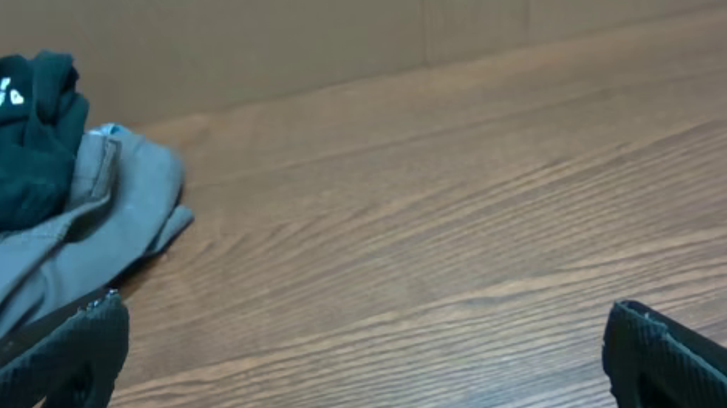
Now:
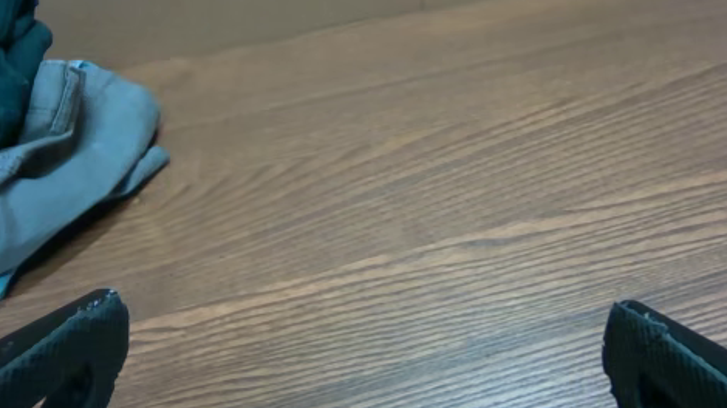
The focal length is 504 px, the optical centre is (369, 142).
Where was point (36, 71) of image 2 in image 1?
[79, 143]
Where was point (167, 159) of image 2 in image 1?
[192, 217]
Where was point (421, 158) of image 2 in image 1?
[425, 217]
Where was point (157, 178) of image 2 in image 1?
[183, 235]
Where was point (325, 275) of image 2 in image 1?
[339, 332]
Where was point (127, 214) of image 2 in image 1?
[156, 271]
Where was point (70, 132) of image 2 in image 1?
[107, 197]
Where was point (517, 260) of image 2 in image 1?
[512, 318]
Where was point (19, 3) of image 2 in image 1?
[64, 81]
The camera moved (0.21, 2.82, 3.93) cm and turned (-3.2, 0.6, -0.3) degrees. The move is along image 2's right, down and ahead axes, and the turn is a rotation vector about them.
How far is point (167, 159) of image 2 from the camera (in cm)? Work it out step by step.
Match in image 1: (192, 217)
Lens distortion: small
Corrected for the turn = (192, 217) rotated by (3.2, -0.6, 0.3) degrees = (187, 188)
Parallax in y = 188 - 159 = 29 px
Pixels from centre = 188 - 142 = 46 px
Depth = (focal length · move down - pixels from centre · move ahead) / parallax = (504 · 2.82 - 46 · 3.93) / 29 = (1421.28 - 180.78) / 29 = 1240.5 / 29 = 42.8 cm
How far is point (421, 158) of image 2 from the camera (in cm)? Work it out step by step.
Match in image 1: (425, 217)
Lens distortion: small
Corrected for the turn = (425, 217) rotated by (3.2, -0.6, 0.3) degrees = (419, 189)
Parallax in y = 189 - 158 = 31 px
Pixels from centre = 189 - 142 = 47 px
Depth = (focal length · move down - pixels from centre · move ahead) / parallax = (504 · 2.82 - 47 · 3.93) / 31 = (1421.28 - 184.71) / 31 = 1236.57 / 31 = 39.9 cm
